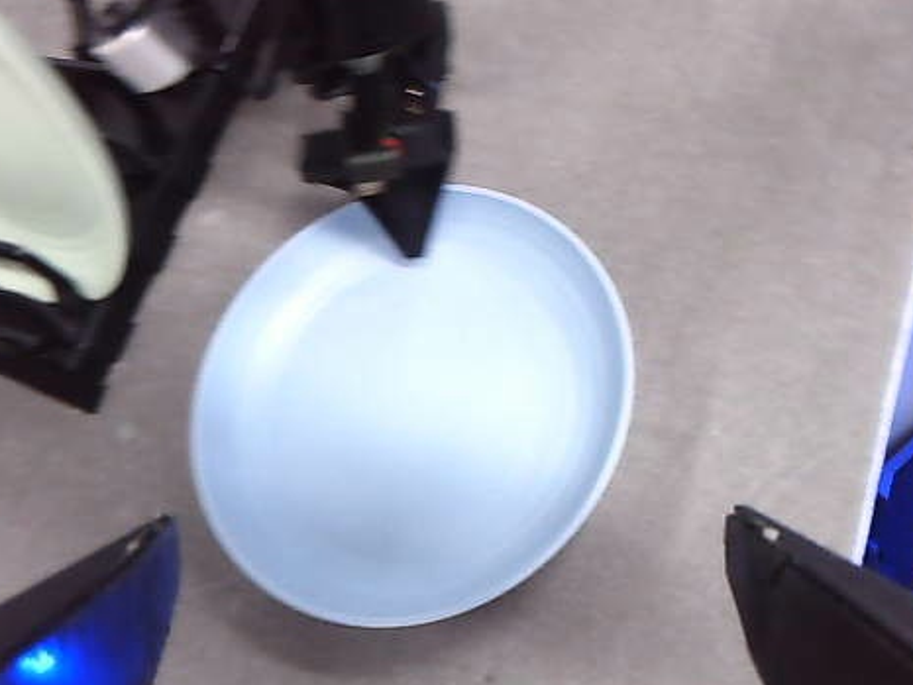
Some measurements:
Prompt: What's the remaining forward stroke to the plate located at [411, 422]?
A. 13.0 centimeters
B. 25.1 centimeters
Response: B.

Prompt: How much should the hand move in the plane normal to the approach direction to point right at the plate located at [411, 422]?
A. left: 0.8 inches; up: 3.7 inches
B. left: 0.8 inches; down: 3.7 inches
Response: B.

